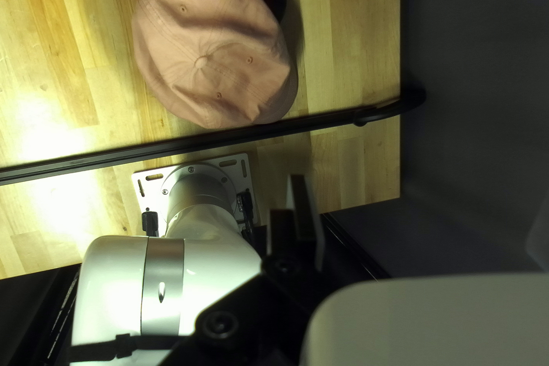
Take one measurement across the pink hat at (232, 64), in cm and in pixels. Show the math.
Actual size: about 19.0 cm
Edge pixels: (137, 64), (293, 64)
Apparent size = 293 - 137 = 156 px
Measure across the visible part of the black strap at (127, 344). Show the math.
Actual size: about 9.6 cm
Edge pixels: (70, 355), (178, 335)
Apparent size = sqrt((178 - 70)^2 + (355 - 335)^2) = 110 px
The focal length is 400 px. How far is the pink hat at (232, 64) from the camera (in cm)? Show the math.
Depth = focal length * actual size / apparent size = 400 * 19.0 / 156 = 48.7 cm
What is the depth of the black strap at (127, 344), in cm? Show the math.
Depth = focal length * actual size / apparent size = 400 * 9.6 / 110 = 34.9 cm
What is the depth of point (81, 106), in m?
0.594
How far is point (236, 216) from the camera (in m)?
0.685
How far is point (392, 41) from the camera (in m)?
0.635
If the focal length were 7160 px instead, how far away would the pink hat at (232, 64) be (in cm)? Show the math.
Depth = focal length * actual size / apparent size = 7160 * 19.0 / 156 = 872.1 cm
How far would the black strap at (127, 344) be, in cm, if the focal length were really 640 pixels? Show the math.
Depth = focal length * actual size / apparent size = 640 * 9.6 / 110 = 55.9 cm
